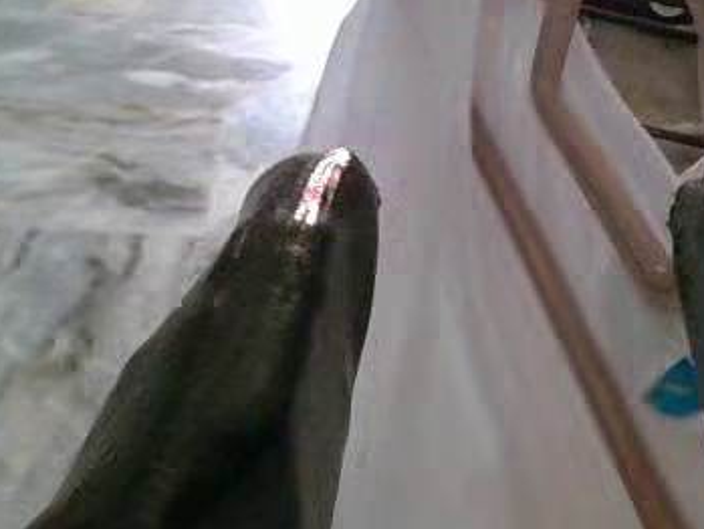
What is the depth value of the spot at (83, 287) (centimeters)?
107.7 centimeters.
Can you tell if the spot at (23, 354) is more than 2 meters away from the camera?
No.
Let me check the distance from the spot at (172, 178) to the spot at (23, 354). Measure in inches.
Roughly 13.5 inches in a straight line.
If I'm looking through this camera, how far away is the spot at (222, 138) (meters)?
Estimated at 1.309 meters.
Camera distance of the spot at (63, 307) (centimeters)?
About 105.3 centimeters.
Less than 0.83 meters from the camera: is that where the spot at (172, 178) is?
No.
